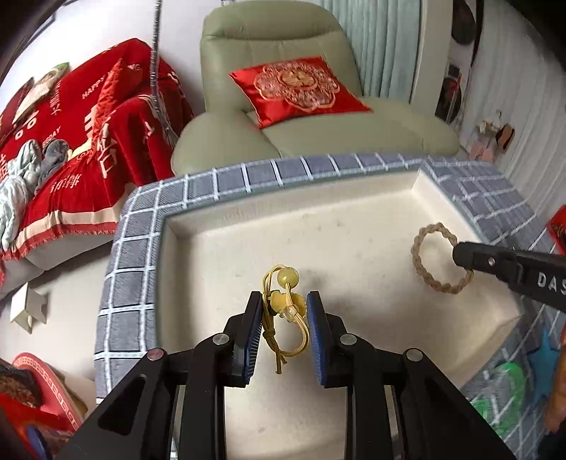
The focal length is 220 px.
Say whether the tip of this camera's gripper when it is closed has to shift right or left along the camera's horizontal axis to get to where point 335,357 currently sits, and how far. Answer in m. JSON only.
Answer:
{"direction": "right", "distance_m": 0.018}

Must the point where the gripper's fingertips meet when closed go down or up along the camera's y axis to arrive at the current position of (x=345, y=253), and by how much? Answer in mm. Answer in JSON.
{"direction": "up", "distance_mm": 25}

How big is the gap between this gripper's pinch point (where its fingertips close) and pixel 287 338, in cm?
3.4

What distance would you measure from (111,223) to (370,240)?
31.47 inches

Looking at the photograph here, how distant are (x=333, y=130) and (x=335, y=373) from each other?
0.614 meters

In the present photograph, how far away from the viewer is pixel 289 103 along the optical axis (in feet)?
1.947

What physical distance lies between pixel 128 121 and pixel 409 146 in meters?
0.821

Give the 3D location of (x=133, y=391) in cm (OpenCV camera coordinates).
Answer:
(-4.9, 4.8, 4.5)

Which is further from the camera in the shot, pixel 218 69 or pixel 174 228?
pixel 218 69

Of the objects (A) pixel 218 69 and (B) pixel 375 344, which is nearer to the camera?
(B) pixel 375 344

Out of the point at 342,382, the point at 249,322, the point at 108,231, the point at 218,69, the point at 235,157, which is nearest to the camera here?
the point at 342,382

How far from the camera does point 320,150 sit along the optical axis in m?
0.491

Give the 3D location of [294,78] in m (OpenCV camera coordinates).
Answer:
(0.030, -0.584, 0.620)

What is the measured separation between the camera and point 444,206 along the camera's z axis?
7.75 inches

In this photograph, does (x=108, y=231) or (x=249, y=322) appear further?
(x=108, y=231)

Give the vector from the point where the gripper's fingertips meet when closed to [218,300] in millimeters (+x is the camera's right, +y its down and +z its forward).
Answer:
(-52, 11, 30)

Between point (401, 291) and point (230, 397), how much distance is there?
15.4cm

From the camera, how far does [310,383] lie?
4.81 inches

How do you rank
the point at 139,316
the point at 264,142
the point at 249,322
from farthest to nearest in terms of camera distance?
the point at 264,142 > the point at 139,316 > the point at 249,322

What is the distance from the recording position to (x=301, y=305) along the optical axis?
0.391 feet

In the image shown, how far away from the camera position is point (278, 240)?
0.642 feet

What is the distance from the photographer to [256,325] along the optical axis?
0.089 meters

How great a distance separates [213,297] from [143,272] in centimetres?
8.2

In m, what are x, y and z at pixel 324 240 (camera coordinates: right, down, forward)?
(0.035, -0.002, 0.195)

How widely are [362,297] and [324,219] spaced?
85mm

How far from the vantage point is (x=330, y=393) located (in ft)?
0.383

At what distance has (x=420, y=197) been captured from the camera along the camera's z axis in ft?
0.758
